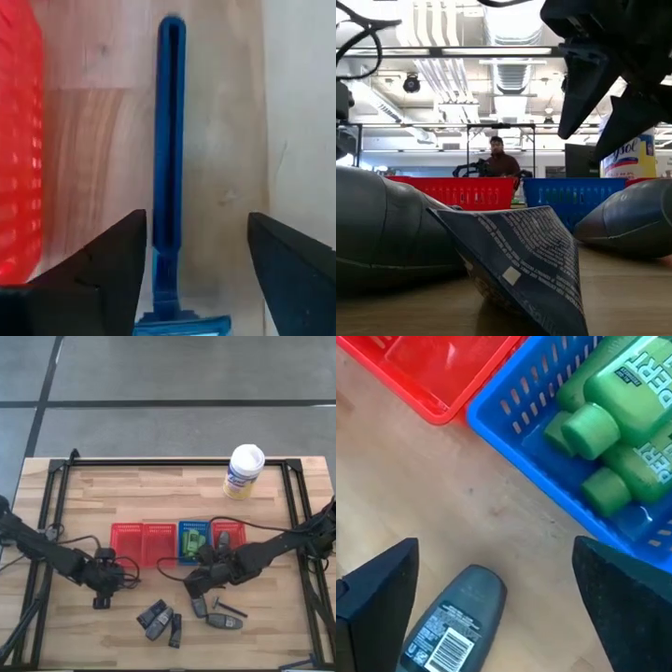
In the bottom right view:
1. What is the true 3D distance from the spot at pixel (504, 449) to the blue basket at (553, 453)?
58 mm
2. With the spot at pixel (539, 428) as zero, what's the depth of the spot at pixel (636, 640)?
-118 mm
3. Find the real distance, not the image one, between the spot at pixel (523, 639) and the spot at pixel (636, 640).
119 mm
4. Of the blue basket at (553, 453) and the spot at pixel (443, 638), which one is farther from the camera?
the blue basket at (553, 453)
